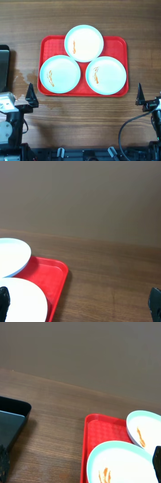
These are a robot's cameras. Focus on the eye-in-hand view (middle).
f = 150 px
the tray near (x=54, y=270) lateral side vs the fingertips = Left.
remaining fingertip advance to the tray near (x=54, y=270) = 26.2 cm.
